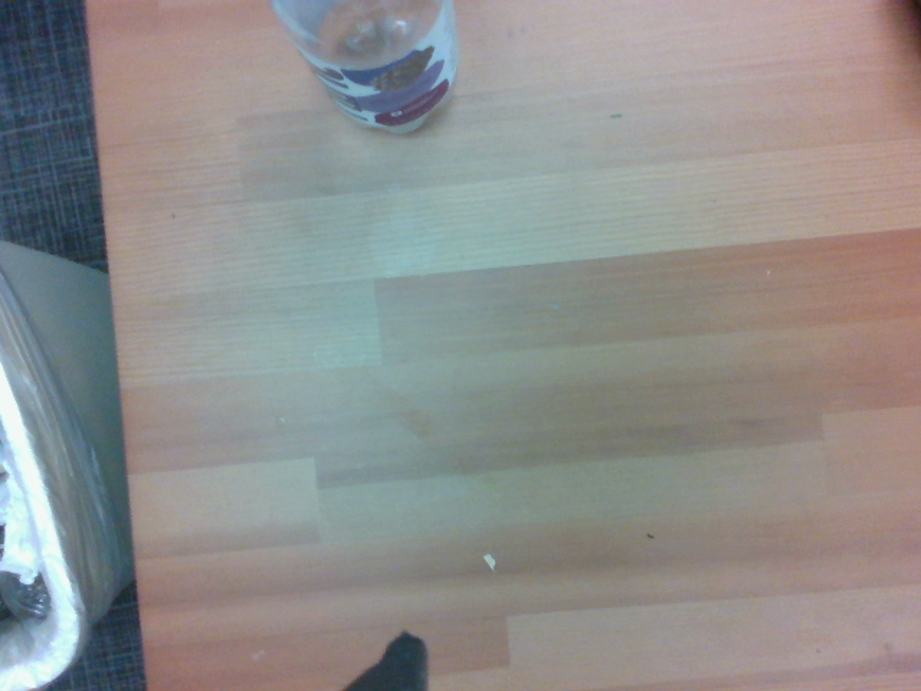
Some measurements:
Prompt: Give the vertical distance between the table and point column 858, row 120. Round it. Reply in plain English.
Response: It's 0 cm up.

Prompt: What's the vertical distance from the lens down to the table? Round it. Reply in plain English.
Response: The camera is at 44 cm.

